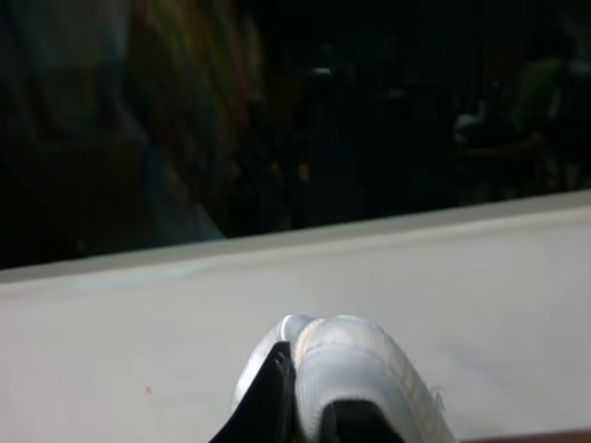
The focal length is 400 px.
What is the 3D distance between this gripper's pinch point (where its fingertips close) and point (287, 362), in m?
0.017

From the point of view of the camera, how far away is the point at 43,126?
1.805ft

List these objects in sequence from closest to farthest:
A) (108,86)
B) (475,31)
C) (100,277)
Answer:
1. (475,31)
2. (108,86)
3. (100,277)

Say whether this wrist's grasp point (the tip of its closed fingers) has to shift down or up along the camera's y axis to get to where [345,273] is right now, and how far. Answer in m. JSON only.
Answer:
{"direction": "down", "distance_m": 0.038}

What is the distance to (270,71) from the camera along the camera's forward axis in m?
0.509

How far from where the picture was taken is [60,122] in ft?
1.795

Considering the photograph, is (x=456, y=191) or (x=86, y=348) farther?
(x=86, y=348)

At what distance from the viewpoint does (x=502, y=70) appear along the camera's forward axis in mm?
495

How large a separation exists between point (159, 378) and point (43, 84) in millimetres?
452

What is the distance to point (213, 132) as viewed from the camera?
1.763 feet

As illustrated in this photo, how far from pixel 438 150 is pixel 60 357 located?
0.642 meters

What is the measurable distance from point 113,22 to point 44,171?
0.230 m

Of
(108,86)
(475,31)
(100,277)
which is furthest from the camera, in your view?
(100,277)

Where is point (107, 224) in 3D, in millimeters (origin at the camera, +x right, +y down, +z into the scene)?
(-274, 5, 592)

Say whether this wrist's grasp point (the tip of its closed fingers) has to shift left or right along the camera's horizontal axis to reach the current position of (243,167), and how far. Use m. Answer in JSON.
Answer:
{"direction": "left", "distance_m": 0.073}

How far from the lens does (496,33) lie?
0.480 m

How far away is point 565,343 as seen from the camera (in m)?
0.561

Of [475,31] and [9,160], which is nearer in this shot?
[475,31]

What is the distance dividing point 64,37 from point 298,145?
326 mm

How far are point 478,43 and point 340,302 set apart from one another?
1.243 feet

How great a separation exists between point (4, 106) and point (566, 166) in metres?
0.768

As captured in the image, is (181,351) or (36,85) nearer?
(36,85)

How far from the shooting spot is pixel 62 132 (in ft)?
1.809

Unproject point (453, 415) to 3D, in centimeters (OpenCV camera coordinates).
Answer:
(24.9, 30.5, 61.5)

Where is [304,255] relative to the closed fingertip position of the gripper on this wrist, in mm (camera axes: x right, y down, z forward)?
(11, 12, 448)

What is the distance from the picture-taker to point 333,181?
551mm

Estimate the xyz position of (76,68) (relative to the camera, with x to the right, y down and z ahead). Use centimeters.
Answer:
(-28.2, -19.8, 52.2)
